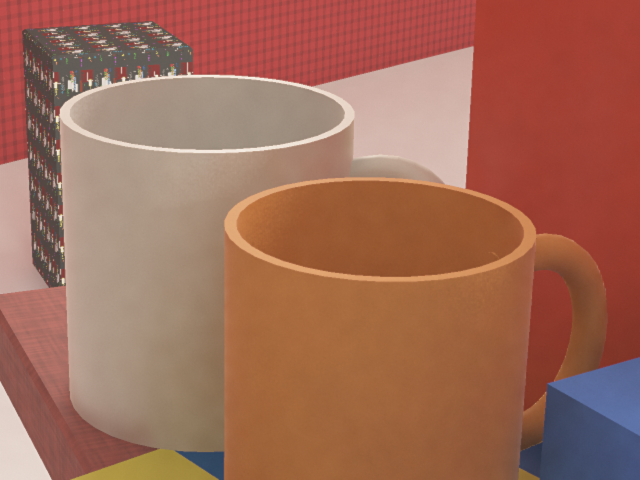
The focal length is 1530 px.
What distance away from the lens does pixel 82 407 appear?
1.579ft

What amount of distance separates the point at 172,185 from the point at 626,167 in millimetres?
129

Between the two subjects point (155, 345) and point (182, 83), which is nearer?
point (155, 345)

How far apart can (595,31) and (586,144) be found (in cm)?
3.3

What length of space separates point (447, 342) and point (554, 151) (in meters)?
0.115

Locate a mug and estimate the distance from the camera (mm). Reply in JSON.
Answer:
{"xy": [389, 340], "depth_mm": 355}

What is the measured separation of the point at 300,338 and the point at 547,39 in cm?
13.9

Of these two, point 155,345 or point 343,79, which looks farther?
point 343,79

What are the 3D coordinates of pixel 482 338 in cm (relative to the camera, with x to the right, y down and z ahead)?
(3.9, 2.3, 36.3)

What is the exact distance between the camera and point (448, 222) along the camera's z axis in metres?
0.418

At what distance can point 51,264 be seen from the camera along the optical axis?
2.373 metres

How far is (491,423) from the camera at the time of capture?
0.375 metres

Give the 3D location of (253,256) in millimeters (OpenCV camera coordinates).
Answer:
(-16, 4, 364)

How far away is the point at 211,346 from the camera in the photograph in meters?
0.452

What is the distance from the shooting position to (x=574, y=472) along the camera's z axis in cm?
39.4

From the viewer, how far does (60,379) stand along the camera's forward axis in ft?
1.673

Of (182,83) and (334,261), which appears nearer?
(334,261)

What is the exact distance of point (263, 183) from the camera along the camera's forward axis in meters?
0.439
